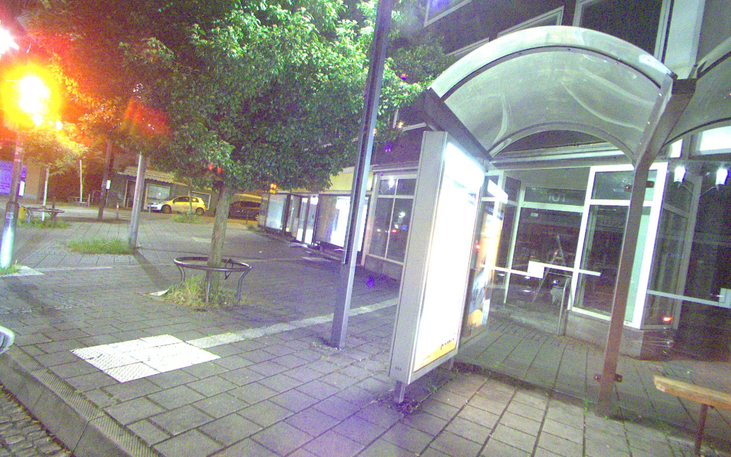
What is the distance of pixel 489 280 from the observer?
27.5 ft

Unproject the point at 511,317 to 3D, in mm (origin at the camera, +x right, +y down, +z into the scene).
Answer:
(2937, 1547, 7670)

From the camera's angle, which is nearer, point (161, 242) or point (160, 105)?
point (160, 105)

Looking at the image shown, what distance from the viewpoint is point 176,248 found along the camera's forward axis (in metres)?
11.8

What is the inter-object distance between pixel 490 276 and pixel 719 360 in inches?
157

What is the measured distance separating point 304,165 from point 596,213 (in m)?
6.01

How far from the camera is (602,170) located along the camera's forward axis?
21.8ft

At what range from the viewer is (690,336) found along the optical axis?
634 cm

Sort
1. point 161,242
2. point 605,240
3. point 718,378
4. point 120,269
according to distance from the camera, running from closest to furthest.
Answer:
1. point 718,378
2. point 120,269
3. point 161,242
4. point 605,240

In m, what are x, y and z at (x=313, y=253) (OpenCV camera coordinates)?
(-2.17, 0.57, 15.09)

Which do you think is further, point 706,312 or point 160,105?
point 706,312

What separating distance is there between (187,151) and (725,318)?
351 inches

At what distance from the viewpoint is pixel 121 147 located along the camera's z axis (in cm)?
610

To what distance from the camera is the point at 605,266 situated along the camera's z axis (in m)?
15.5

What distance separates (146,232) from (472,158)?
1503 centimetres

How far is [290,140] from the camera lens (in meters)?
5.61

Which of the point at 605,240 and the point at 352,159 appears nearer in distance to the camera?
the point at 352,159

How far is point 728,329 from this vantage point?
6.35m

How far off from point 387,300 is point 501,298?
2.85 m

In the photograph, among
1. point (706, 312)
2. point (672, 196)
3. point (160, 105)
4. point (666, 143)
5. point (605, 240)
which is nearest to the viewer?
point (666, 143)

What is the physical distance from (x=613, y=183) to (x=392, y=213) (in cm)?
583

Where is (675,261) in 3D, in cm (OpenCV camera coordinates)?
(543, 38, 663)

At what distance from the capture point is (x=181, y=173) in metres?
5.53
